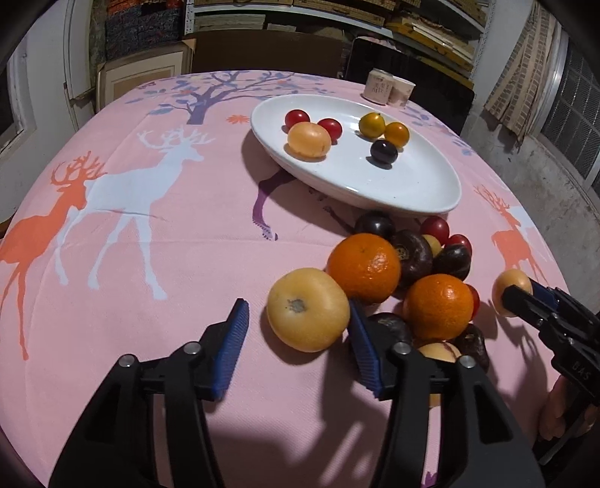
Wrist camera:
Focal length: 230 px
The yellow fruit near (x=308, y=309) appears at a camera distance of 10.3 centimeters.
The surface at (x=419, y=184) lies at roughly 23.9 centimeters from the camera.
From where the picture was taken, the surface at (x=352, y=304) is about 11.2 centimeters away.
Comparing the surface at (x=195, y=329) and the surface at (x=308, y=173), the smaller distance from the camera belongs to the surface at (x=195, y=329).
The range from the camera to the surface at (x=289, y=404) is 10.0 centimeters.
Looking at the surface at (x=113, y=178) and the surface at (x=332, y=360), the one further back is the surface at (x=113, y=178).
